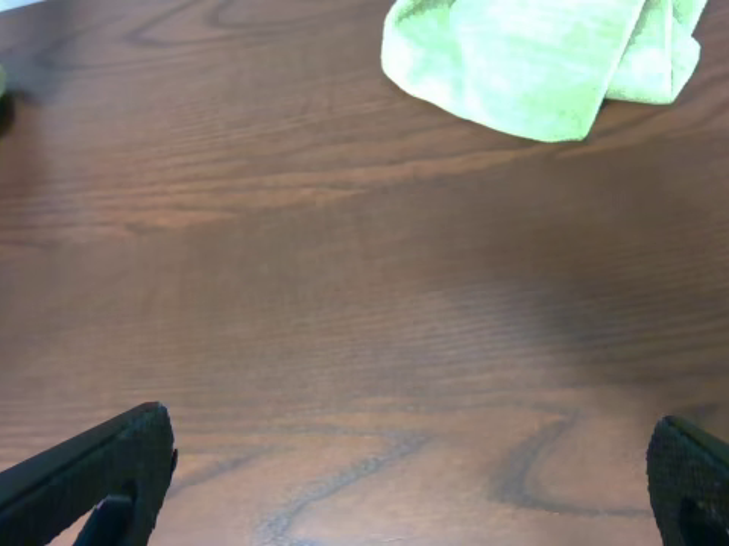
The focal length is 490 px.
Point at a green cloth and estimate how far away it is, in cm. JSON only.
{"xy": [515, 61], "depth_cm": 36.2}
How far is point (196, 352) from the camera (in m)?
0.343
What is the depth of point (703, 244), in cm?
30.4
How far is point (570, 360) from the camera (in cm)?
29.3
